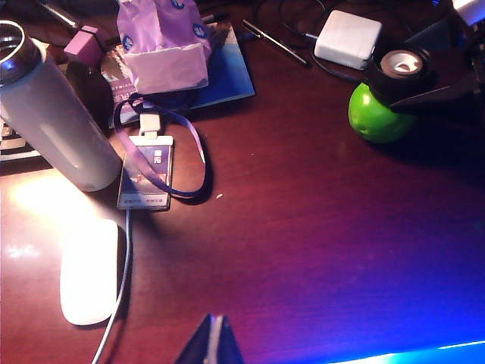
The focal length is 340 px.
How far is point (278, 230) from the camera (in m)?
0.395
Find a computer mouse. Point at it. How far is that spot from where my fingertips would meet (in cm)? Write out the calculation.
Where the fingertips would meet: pixel (215, 320), depth ≈ 9.5 cm
Computer mouse: pixel (89, 252), depth ≈ 37.9 cm
Ahead = object depth - fingertip depth = 37.9 - 9.5 = 28.4 cm
Right of the fingertips ≈ -16.5 cm
Down from the fingertips ≈ 3.8 cm
Total distance = √(ahead² + right² + down²) = √(28.4² + (-16.5)² + 3.8²) = 33.1 cm
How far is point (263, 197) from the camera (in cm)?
41.6
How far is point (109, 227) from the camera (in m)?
0.397
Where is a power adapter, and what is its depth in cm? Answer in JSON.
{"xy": [347, 38], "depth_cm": 49.4}
